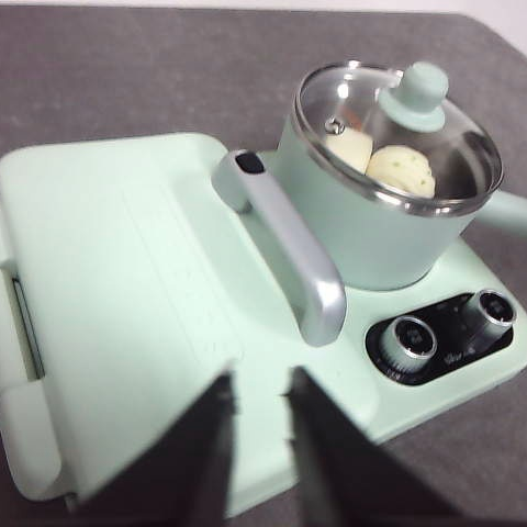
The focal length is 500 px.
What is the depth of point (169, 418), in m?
0.242
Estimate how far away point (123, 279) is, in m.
0.286
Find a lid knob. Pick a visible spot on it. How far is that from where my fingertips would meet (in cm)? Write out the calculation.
Where the fingertips would meet: pixel (263, 364), depth ~ 13.3 cm
Lid knob: pixel (411, 103), depth ~ 33.6 cm
Forward = object depth - fingertip depth = 33.6 - 13.3 = 20.3 cm
Right of the fingertips ~ 9.9 cm
Down from the fingertips ~ -13.5 cm
Distance = sqrt(forward**2 + right**2 + down**2) = sqrt(20.3**2 + 9.9**2 + (-13.5)**2) = 26.3 cm
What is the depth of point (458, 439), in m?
0.380
